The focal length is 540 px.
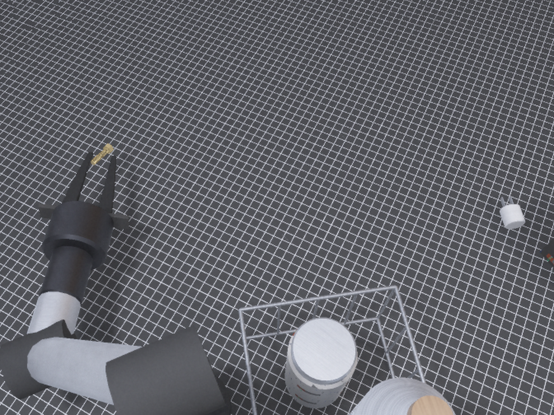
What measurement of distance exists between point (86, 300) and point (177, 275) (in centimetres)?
13.3

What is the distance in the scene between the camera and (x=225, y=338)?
732mm

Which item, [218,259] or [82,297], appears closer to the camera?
[82,297]

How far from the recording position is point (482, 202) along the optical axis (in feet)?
2.762

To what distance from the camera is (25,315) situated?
743mm

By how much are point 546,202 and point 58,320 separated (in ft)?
2.339

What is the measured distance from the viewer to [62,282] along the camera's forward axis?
2.000 ft

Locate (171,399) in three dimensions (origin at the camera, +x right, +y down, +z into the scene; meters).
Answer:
(-0.071, 0.130, 0.360)

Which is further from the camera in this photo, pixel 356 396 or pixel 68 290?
pixel 356 396

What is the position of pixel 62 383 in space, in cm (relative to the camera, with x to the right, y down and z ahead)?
(-19.6, 16.1, 48.1)

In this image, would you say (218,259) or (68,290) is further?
(218,259)

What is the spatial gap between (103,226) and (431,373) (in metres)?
0.465

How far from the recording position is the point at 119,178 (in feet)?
2.809

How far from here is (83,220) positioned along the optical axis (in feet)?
2.143

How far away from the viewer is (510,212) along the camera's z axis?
0.805 metres

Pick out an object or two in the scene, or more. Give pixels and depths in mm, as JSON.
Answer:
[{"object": "jar", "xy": [320, 361], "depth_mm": 569}, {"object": "charger", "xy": [511, 215], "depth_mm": 803}]

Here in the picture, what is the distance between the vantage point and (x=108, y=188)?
0.736 metres

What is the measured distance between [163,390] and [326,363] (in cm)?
24.9
